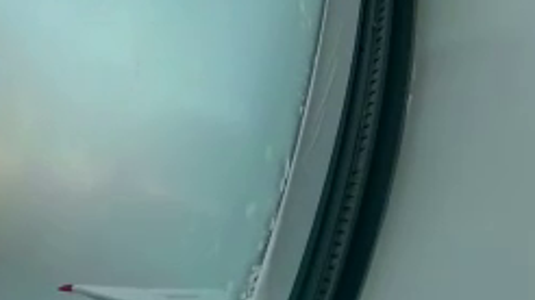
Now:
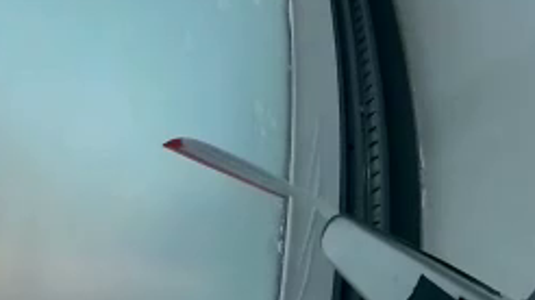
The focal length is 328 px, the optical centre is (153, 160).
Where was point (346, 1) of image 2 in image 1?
out of view
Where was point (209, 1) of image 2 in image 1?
out of view
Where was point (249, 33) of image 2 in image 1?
out of view
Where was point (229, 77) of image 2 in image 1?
out of view
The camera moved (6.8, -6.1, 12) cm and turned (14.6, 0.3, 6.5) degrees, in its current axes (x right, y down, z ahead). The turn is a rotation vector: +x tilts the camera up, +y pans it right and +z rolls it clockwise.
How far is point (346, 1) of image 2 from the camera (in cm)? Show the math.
Match in image 1: out of view, so can't triangulate
Depth by eye: about 32.2 cm
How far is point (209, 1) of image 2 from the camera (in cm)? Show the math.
Match in image 1: out of view, so can't triangulate
Depth by eye: about 24.1 cm
